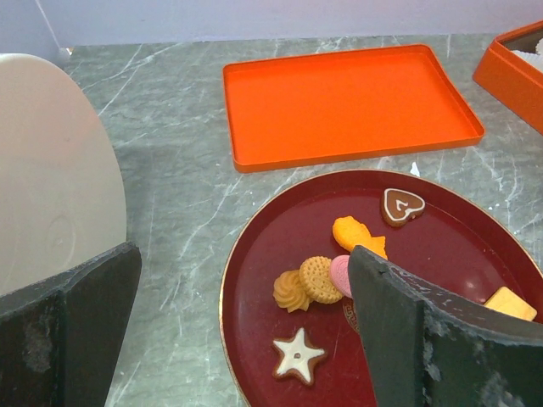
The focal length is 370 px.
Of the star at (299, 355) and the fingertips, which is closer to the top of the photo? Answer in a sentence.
The fingertips are nearer the top of the photo than the star at (299, 355).
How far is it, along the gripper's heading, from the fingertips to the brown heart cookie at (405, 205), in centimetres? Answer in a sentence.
The along-axis distance from the fingertips to the brown heart cookie at (405, 205) works out to 17.4 cm.
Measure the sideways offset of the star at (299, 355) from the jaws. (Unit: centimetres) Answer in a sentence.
Compared with the fingertips, the star at (299, 355) sits off to the side by 4.2 cm right.
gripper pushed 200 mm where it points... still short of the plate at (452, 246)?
nope
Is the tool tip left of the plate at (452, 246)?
yep
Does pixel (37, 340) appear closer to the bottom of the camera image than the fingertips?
Yep.
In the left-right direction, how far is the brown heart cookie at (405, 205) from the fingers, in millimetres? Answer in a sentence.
Relative to the jaws, the side-to-side position of the brown heart cookie at (405, 205) is 166 mm right.
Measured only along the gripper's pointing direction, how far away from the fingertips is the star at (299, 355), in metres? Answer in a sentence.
Along the tool axis, the star at (299, 355) sits beyond the tool tip by 0.019 m.
